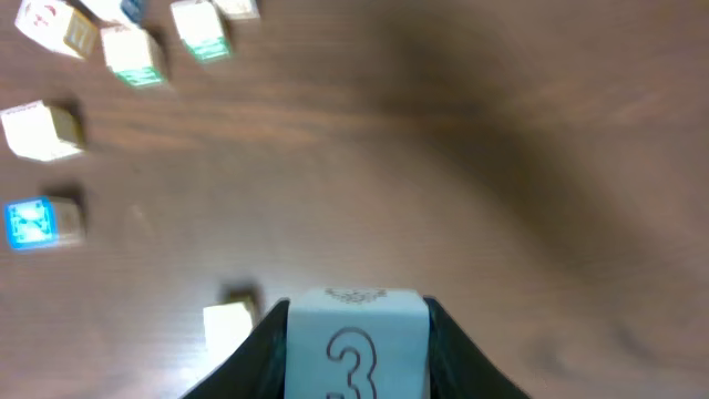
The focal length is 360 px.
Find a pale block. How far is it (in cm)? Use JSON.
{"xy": [358, 328], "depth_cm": 7.6}
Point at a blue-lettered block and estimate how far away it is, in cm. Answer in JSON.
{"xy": [42, 217], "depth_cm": 25.7}
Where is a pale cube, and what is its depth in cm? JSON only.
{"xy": [131, 50], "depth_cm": 27.4}
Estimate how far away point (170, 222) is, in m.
0.294
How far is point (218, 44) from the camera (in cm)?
29.1
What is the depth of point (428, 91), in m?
0.319
